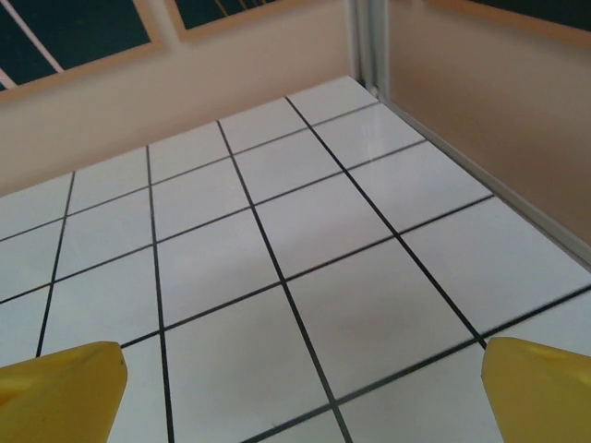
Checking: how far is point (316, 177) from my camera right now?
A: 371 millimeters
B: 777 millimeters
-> A: 371 millimeters
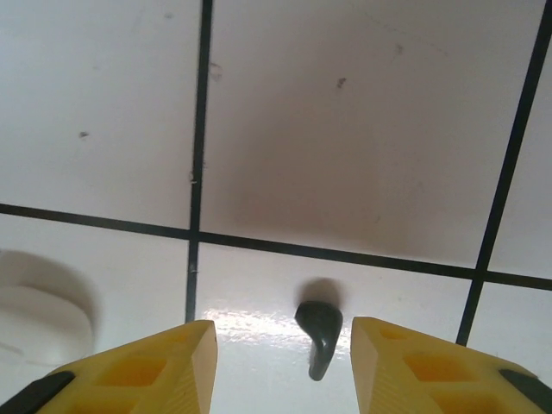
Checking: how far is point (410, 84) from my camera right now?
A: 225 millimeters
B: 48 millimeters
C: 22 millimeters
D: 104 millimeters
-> D: 104 millimeters
